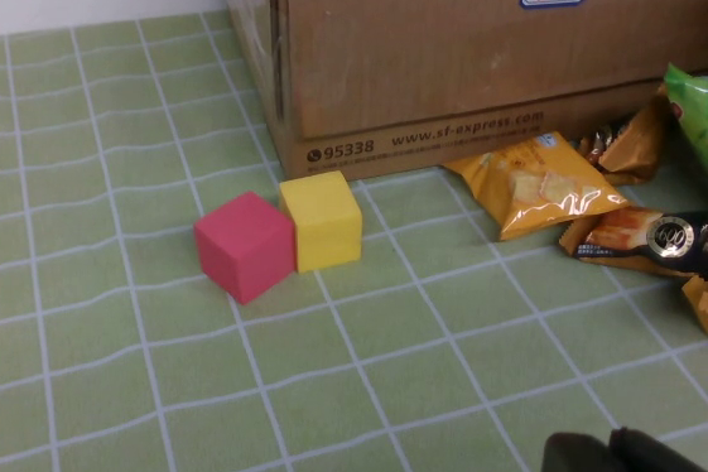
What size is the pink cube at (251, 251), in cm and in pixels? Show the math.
Actual size: about 5.0 cm
Edge pixels: (221, 207), (273, 284)
Size in the image = sqrt((273 - 221)^2 + (284 - 207)^2) = 93 px
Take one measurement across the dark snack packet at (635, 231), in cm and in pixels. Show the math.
Actual size: about 3.3 cm
Edge pixels: (633, 267), (638, 207)
Size in the image = sqrt((638 - 633)^2 + (267 - 207)^2) = 60 px
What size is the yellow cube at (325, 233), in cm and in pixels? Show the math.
Actual size: about 5.0 cm
Edge pixels: (313, 176), (333, 265)
Size in the image = sqrt((333 - 313)^2 + (265 - 176)^2) = 91 px
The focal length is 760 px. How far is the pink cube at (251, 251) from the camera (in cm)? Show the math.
Distance = focal length * actual size / size in the image = 760 * 5.0 / 93 = 40.9 cm
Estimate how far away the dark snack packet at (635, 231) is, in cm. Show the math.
Distance = focal length * actual size / size in the image = 760 * 3.3 / 60 = 41.8 cm
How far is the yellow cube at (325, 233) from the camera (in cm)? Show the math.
Distance = focal length * actual size / size in the image = 760 * 5.0 / 91 = 41.8 cm
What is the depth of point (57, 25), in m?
0.606
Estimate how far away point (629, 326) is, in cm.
39.3
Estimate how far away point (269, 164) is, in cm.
48.8
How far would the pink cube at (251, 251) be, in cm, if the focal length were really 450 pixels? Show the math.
Distance = focal length * actual size / size in the image = 450 * 5.0 / 93 = 24.2 cm
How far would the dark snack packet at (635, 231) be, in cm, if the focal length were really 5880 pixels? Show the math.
Distance = focal length * actual size / size in the image = 5880 * 3.3 / 60 = 323.4 cm
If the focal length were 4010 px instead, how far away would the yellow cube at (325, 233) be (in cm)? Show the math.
Distance = focal length * actual size / size in the image = 4010 * 5.0 / 91 = 220.3 cm
